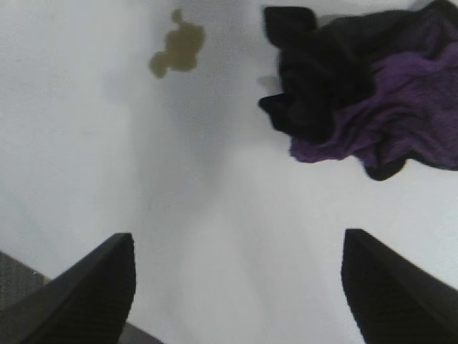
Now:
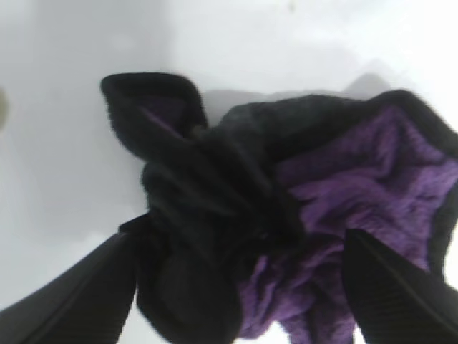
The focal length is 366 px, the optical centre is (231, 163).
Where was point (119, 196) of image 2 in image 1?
[263, 86]
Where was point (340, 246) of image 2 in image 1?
[401, 108]
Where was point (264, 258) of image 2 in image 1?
[350, 107]
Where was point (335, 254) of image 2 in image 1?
[398, 111]
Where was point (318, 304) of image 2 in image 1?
[384, 139]
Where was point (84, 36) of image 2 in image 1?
out of view
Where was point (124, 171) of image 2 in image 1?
[267, 70]
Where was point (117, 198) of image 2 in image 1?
[262, 87]
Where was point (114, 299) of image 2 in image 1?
on the gripper
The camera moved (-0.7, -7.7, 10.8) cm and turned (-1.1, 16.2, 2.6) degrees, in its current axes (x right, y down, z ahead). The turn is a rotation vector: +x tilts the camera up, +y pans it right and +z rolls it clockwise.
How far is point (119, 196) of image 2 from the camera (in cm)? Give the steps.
In image 1: (263, 86)
Lens distortion: small
Without the rotation = (263, 86) rotated by (1.1, -16.2, -2.6) degrees = (155, 78)
Disparity in y = 78 − 196 = -118 px
Pixels from centre = 78 − 163 = -85 px
Depth = (focal length × move down − pixels from centre × move ahead) / disparity = (366 × (-7.7) − (-85) × 10.8) / (-118) = (-2818.2 − (-918)) / (-118) = -1900.2 / (-118) = 16.1 cm
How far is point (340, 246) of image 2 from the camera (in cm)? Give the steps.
In image 1: (401, 108)
Lens distortion: small
Without the rotation = (401, 108) rotated by (1.1, -16.2, -2.6) degrees = (285, 101)
Disparity in y = 101 − 246 = -145 px
Pixels from centre = 101 − 163 = -62 px
Depth = (focal length × move down − pixels from centre × move ahead) / disparity = (366 × (-7.7) − (-62) × 10.8) / (-145) = (-2818.2 − (-669.6)) / (-145) = -2148.6 / (-145) = 14.8 cm
